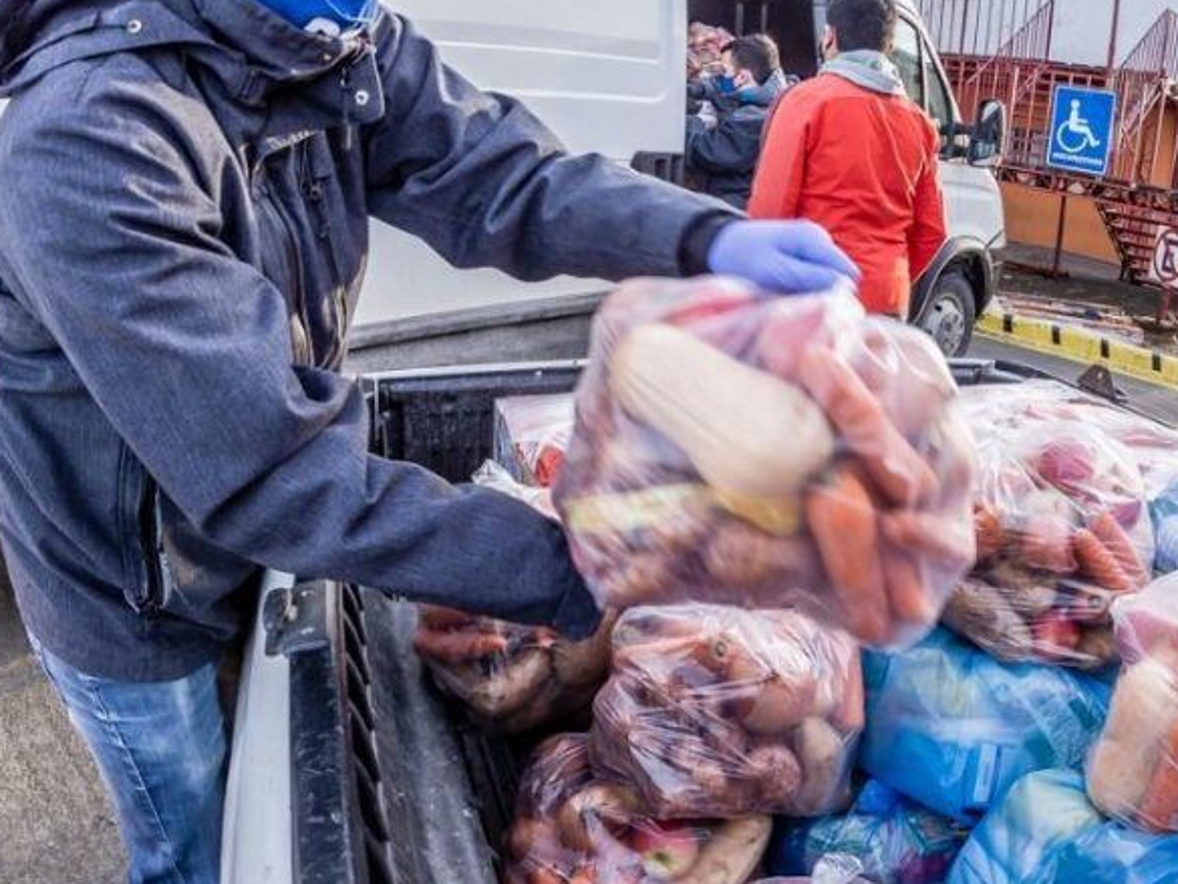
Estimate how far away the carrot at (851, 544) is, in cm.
128.4
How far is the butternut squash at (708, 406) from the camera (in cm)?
128.0
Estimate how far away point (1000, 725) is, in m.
2.14
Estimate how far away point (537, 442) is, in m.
2.54
